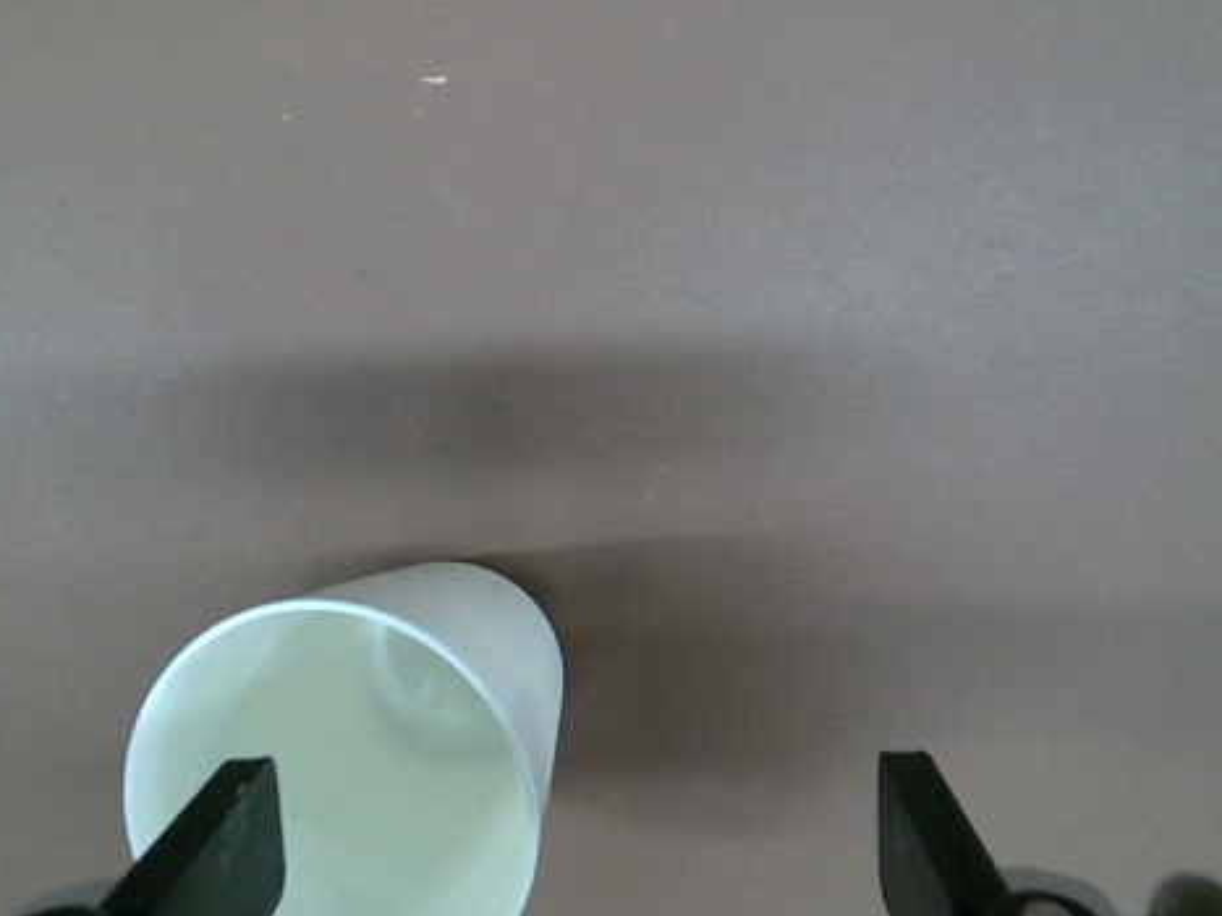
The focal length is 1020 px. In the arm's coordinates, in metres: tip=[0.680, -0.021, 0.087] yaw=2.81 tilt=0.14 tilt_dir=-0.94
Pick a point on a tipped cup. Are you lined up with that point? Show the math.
Tipped cup: pixel (351, 830)
Spot straight below the gripper: (638, 627)
Gap right in the picture ≈ -0.057 m
Gap up in the picture ≈ -0.032 m
Picture right, in the arm's axes = (cos(yaw), sin(yaw)) = (cos(2.81), sin(2.81)) = (-0.946, 0.326)
Picture up, in the arm's axes = (-sin(yaw), cos(yaw)) = (-0.326, -0.946)
Move = gap right × picture right + gap up × picture up = -0.057 × (-0.946, 0.326) + (-0.032) × (-0.326, -0.946) = (0.064, 0.012) m
New position = tip + move = (0.680, -0.021) + (0.064, 0.012) = (0.744, -0.009) m
Distance to move = √(0.064² + 0.012²) = 0.065 m
Lined up (within 0.02 m)? 0.065 ≥ 0.02, so no
